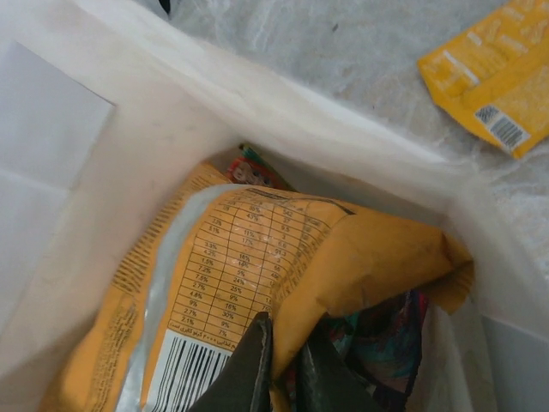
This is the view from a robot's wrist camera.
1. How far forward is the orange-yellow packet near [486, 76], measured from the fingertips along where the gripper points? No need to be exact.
Roughly 25 cm.
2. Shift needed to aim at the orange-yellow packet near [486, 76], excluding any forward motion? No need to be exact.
18 cm to the right and 5 cm up in the gripper's own frame.
